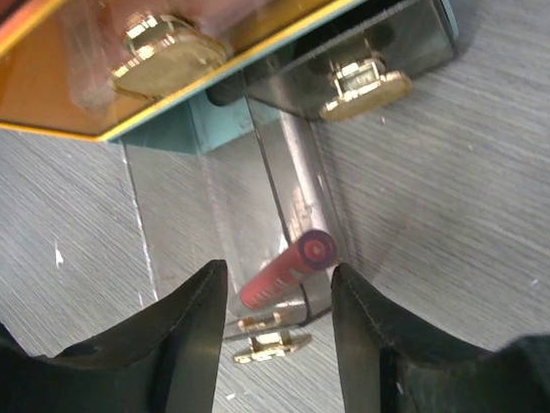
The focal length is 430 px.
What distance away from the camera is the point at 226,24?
0.15 m

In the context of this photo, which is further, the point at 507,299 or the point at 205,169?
the point at 205,169

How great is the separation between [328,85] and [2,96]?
0.12 metres

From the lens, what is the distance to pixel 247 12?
147 mm

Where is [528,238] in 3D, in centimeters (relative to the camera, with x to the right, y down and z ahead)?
(11.1, 1.4, 18.5)

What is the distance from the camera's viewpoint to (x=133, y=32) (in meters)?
0.14

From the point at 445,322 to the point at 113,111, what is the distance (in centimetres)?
17.9

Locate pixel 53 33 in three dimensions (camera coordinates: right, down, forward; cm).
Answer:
(-6.5, -5.1, 13.0)

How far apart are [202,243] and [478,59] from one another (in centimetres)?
18.5

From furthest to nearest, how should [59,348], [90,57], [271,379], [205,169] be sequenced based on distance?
[59,348], [205,169], [271,379], [90,57]

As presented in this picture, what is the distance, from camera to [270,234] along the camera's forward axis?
252mm

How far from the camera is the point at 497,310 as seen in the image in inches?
7.51

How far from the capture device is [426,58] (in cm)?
18.7

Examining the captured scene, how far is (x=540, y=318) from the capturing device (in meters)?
0.18

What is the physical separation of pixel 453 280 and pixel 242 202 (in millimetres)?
126

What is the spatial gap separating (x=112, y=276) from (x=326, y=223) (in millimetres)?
181

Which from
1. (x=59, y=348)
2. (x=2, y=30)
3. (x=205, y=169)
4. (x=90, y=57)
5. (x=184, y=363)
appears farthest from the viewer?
(x=59, y=348)

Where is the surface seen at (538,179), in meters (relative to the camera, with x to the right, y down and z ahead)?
(0.114, -0.011, 0.184)

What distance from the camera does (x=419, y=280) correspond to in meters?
0.21

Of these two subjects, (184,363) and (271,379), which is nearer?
(184,363)

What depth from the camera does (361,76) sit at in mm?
176

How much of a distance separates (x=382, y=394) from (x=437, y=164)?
0.15 m

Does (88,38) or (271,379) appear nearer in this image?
(88,38)
